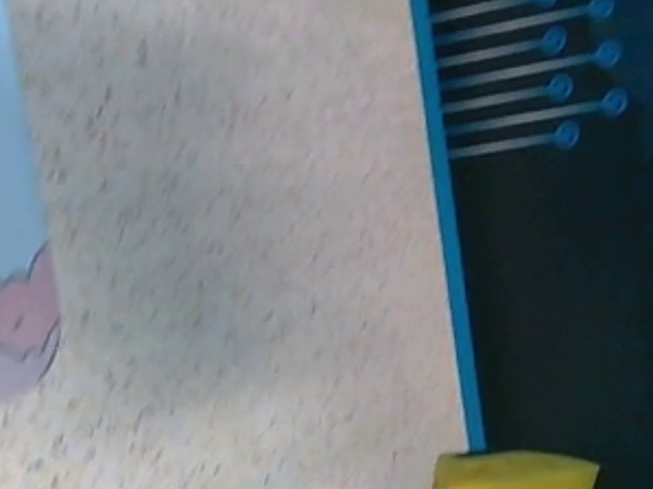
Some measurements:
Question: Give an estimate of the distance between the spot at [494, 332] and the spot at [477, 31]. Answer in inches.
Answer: Estimated: 9.4 in.

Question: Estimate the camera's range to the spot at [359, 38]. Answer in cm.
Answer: About 52.3 cm from the camera.

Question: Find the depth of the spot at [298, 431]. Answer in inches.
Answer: Estimated at 15.8 in.

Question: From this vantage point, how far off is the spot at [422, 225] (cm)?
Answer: Depth: 57.9 cm.

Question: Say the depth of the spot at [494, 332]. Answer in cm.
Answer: Somewhere near 66.2 cm.

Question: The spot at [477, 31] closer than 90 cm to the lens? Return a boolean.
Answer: true

